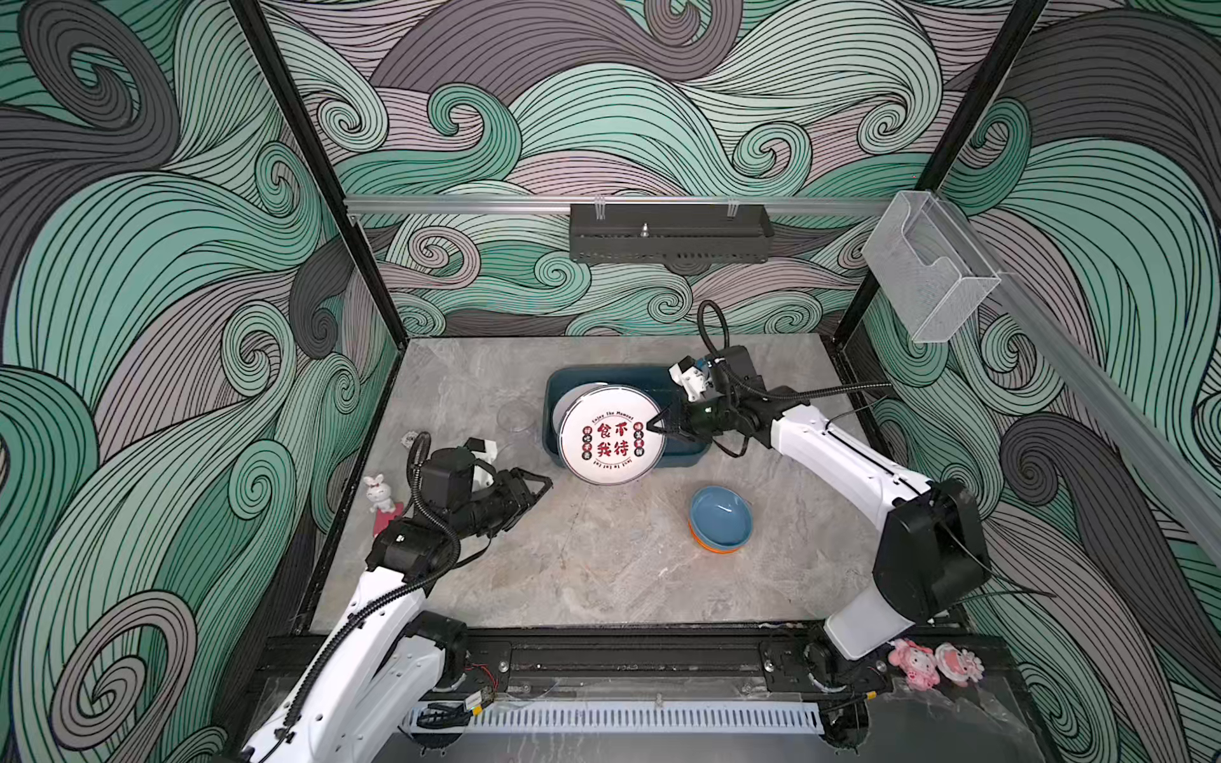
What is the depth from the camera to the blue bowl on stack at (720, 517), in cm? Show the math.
Real size ≈ 12.0 cm
Opposite edges: (690, 502), (750, 532)
Size in pixels = √((750 − 690)² + (532 − 502)²) = 67 px
Focal length ≈ 460 px
Distance = focal length × real size ÷ size in pixels = 460 × 12.0 ÷ 67 = 82.4 cm
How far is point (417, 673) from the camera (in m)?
0.589
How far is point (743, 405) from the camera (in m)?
0.651
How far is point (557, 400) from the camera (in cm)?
106.3
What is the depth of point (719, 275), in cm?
115.5
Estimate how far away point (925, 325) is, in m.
0.829
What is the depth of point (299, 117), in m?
0.839
